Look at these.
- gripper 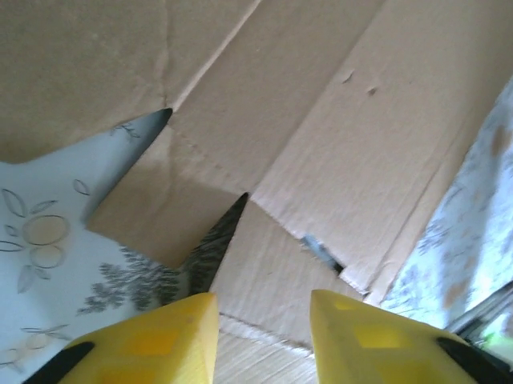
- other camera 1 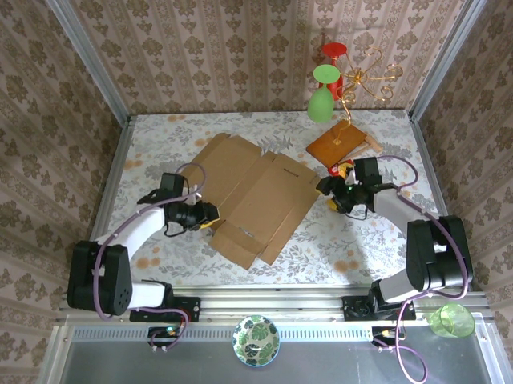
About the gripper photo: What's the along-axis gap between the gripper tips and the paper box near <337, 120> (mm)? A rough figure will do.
The paper box near <337, 120>: 113 mm.
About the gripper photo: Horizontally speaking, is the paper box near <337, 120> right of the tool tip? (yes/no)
yes
